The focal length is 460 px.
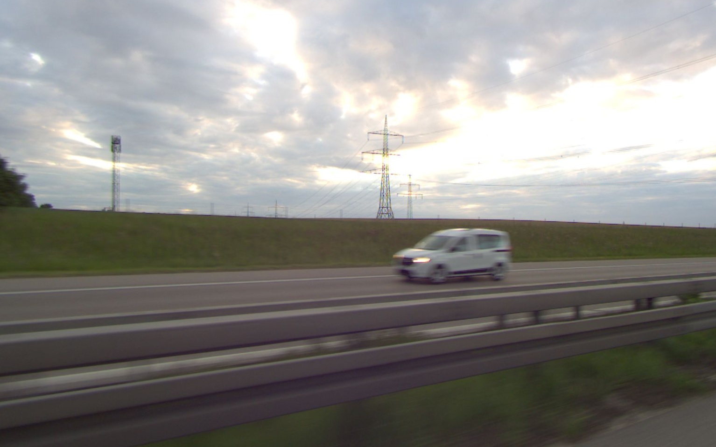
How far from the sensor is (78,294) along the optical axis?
37.0 feet

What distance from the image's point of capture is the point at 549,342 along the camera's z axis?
156 inches

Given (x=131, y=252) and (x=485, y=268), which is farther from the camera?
(x=131, y=252)

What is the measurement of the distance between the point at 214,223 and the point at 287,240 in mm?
4304

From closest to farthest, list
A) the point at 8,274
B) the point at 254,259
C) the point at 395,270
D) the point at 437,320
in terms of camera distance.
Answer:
the point at 437,320, the point at 8,274, the point at 395,270, the point at 254,259

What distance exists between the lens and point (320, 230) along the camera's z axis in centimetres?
2843

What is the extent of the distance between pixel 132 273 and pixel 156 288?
4063 mm

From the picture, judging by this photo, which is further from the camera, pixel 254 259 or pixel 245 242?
pixel 245 242

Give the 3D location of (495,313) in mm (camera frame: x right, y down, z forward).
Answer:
(1173, 738, 3926)

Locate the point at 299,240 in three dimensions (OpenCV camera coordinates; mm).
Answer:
(-3267, 905, 25585)

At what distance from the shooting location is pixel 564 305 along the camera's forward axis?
14.5 feet

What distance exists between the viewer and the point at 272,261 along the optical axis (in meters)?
20.7

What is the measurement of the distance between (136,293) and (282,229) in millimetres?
15498

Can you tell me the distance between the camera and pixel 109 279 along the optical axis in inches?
556

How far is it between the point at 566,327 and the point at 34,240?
2207cm

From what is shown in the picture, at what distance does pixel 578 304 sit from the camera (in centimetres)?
460

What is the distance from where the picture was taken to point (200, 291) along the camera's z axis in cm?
1205

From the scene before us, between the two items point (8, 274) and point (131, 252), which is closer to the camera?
point (8, 274)

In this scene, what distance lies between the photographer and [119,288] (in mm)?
12270

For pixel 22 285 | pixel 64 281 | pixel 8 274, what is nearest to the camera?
pixel 22 285

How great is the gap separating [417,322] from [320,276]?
12.9 metres

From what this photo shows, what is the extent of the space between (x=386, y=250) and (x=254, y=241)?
7255mm

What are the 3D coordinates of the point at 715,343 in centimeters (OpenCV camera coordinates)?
(464, 150, 599)
